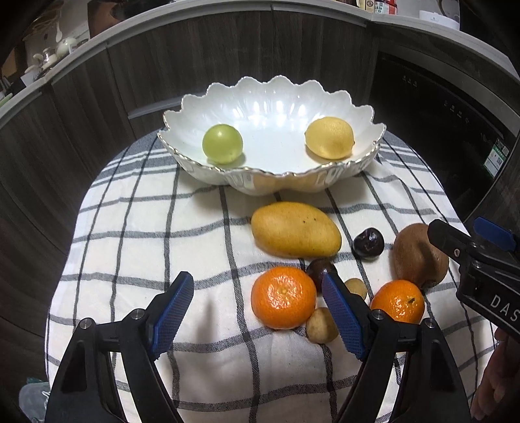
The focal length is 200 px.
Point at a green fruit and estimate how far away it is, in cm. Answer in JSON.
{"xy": [222, 143], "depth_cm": 20.6}
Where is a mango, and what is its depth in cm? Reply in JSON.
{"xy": [296, 228], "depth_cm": 15.0}
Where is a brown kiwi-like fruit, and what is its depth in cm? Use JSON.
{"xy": [418, 255], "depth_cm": 12.1}
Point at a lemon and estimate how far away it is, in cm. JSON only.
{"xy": [329, 137], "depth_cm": 20.4}
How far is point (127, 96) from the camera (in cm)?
53.5
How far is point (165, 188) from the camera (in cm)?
22.8
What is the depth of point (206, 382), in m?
0.11
